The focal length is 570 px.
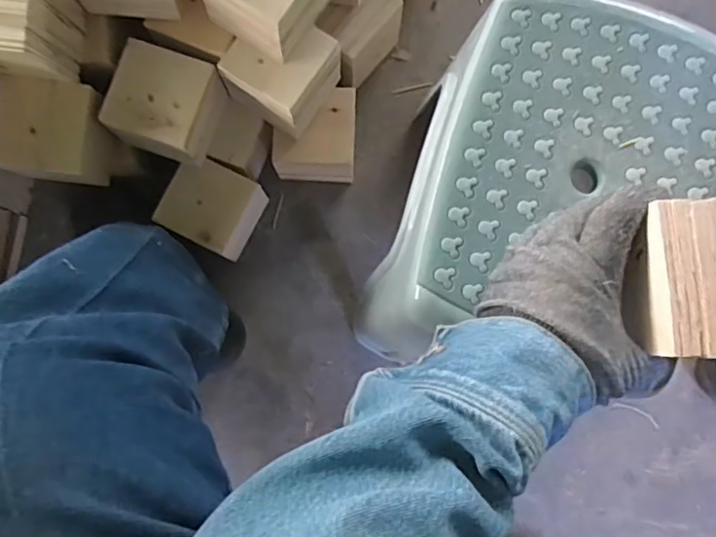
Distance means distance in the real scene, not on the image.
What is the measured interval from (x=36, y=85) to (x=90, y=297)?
0.30 metres

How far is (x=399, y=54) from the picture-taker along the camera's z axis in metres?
0.76

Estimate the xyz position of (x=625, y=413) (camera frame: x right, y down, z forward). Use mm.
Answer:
(332, 181, 707)

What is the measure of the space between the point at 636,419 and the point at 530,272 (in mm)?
455

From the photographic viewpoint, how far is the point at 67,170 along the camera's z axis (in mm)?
604

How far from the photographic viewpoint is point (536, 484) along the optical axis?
2.299ft

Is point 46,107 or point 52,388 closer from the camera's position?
point 52,388

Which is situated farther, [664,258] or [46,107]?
[46,107]

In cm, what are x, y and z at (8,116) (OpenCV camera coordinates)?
(-36.3, -15.8, 59.1)

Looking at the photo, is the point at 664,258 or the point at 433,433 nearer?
the point at 433,433

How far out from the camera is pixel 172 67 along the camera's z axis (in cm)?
59.4

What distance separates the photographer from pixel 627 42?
0.45 m

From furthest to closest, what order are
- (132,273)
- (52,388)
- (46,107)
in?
(46,107), (132,273), (52,388)

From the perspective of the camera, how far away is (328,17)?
657mm

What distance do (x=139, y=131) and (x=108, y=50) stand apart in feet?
0.33

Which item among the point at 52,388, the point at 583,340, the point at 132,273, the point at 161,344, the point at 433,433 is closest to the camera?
the point at 52,388

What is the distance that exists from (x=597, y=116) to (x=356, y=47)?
0.33m

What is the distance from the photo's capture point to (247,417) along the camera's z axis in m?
0.71

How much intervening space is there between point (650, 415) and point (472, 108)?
49.4 cm

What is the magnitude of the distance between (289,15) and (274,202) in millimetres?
261

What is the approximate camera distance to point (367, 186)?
2.419 feet

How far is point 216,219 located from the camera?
0.66 meters

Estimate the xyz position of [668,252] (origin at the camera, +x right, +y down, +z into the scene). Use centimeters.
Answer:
(18.4, -0.9, 33.7)
